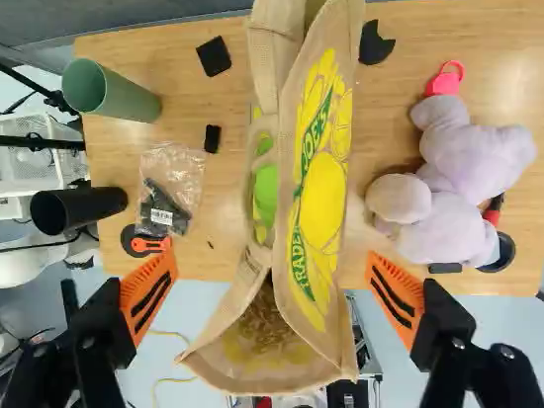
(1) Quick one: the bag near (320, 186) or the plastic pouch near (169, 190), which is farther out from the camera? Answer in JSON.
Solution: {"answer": "plastic pouch"}
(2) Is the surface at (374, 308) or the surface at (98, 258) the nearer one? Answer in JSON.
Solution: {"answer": "surface at (98, 258)"}
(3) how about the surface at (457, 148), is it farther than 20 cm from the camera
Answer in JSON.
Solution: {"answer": true}
